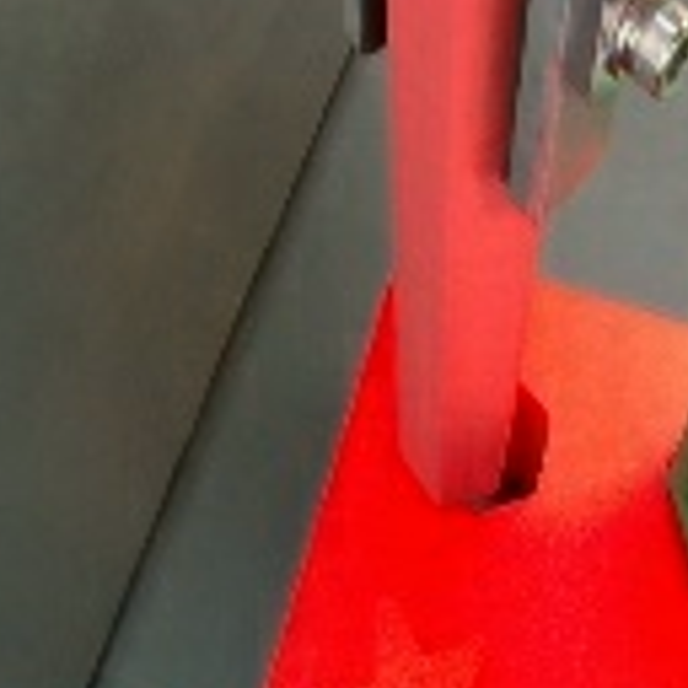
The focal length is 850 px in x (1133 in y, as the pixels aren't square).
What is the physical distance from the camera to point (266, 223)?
13.28 inches

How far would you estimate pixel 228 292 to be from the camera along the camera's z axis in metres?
0.324

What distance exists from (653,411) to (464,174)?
120 millimetres

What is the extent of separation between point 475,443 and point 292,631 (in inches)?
2.41

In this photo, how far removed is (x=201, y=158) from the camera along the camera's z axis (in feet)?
1.053

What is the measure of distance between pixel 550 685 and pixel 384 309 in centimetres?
9.5

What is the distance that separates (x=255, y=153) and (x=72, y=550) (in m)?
0.131

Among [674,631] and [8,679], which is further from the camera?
[8,679]

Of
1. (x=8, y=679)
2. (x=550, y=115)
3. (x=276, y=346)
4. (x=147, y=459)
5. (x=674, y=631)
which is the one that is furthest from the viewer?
(x=276, y=346)

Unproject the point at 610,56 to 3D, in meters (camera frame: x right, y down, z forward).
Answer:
(0.038, -0.031, 0.117)

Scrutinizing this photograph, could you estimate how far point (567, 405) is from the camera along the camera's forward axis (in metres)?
0.246

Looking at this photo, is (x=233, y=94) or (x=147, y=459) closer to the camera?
(x=147, y=459)

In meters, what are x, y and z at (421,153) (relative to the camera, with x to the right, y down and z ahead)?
(0.015, -0.027, 0.157)

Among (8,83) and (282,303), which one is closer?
(8,83)

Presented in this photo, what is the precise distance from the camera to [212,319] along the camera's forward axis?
0.319 m

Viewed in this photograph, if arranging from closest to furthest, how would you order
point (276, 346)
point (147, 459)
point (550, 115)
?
1. point (550, 115)
2. point (147, 459)
3. point (276, 346)

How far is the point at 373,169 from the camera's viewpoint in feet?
1.154

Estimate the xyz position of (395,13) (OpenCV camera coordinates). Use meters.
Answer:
(0.009, -0.042, 0.140)

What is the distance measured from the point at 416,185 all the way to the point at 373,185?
186 millimetres

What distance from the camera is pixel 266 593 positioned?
28.7 cm

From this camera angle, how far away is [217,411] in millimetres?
316

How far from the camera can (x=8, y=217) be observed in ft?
0.899

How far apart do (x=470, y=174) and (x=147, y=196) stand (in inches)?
7.10
